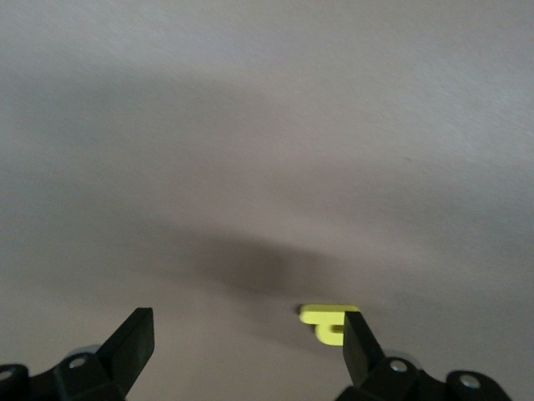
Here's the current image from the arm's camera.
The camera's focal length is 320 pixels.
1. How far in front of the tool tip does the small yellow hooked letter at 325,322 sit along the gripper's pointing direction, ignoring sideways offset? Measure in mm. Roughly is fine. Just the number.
25
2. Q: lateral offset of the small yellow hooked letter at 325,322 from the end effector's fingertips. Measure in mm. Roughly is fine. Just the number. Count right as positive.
+43
